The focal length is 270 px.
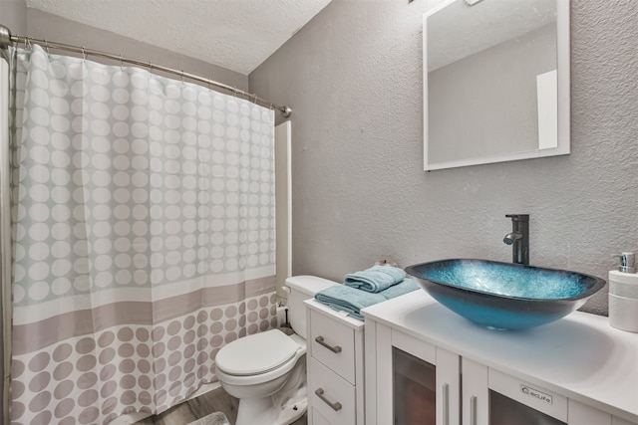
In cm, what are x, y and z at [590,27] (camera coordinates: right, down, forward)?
(84, -57, 83)

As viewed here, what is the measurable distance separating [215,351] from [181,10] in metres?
2.18

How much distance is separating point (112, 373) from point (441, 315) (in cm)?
165

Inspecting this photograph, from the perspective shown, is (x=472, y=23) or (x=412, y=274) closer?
(x=412, y=274)

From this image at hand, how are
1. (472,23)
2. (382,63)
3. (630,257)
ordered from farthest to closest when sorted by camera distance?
(382,63) → (472,23) → (630,257)

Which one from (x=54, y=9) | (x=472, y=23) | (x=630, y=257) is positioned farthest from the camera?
(x=54, y=9)

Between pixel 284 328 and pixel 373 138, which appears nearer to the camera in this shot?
pixel 373 138

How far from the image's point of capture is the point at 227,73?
241 cm

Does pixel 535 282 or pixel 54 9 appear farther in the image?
pixel 54 9

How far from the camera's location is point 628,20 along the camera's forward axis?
771mm

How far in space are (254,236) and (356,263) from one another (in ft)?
2.43

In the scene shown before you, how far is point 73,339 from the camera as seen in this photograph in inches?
51.3

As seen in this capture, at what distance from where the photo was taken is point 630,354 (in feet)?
1.96

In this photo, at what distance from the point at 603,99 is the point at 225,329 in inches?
80.5

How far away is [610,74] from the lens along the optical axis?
2.61 ft

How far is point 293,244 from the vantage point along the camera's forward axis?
206cm

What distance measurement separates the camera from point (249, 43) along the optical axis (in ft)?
6.72

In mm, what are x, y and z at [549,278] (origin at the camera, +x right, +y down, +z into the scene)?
(718, 205, 834)

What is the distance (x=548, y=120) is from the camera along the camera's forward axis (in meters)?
0.89

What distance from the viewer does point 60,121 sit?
127 cm

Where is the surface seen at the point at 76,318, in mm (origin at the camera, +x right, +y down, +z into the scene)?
(-1187, 517, 1311)

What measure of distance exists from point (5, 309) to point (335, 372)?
4.86 feet

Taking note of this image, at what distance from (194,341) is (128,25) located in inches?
84.5
